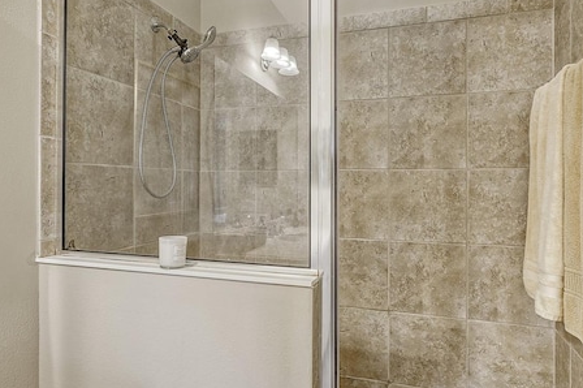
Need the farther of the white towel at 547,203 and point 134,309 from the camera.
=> white towel at 547,203
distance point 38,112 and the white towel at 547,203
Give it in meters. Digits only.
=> 1.225
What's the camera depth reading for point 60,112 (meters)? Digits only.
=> 1.087
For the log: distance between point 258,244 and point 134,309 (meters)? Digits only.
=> 0.295
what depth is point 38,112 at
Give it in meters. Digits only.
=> 1.038
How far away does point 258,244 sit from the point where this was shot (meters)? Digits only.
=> 1.002
